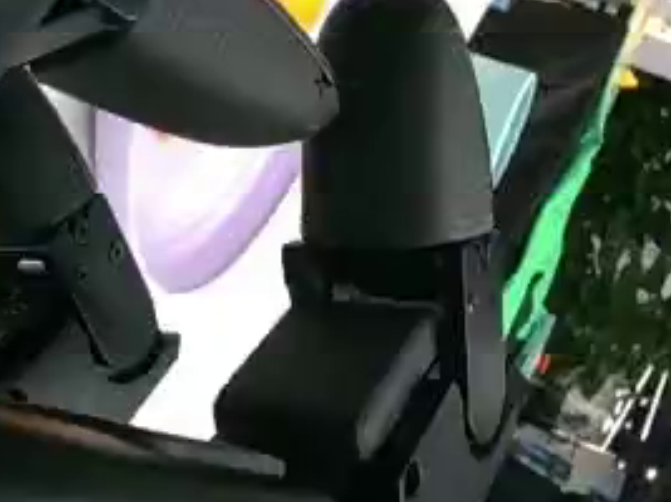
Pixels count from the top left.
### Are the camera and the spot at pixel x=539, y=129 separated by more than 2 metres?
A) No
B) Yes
A

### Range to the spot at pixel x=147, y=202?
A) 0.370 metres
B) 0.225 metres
A

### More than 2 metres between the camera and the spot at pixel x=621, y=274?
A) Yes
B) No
A

